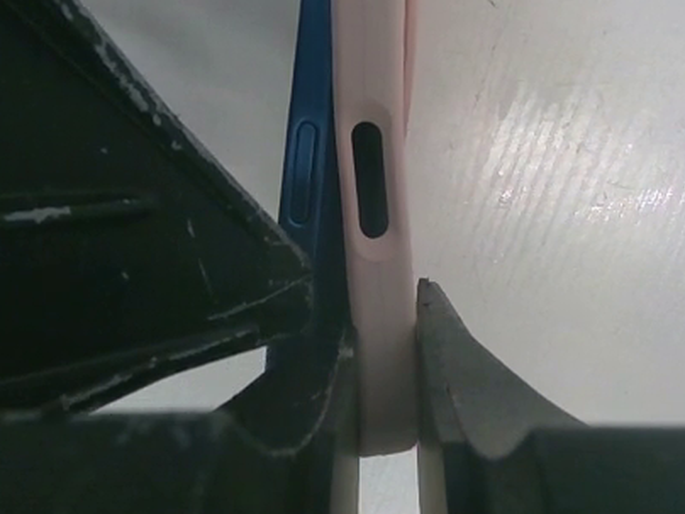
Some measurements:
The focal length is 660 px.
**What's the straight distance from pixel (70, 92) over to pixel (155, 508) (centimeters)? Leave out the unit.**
5.8

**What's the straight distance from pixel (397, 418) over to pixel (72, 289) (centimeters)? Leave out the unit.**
6.0

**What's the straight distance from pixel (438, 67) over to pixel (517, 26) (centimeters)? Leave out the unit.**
2.5

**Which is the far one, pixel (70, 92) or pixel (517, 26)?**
pixel (517, 26)

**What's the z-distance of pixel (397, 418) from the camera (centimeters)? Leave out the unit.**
11.6

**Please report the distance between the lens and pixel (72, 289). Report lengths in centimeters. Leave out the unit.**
8.0

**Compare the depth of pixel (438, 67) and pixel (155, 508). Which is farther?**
pixel (438, 67)

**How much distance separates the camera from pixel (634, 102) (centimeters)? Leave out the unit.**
18.2

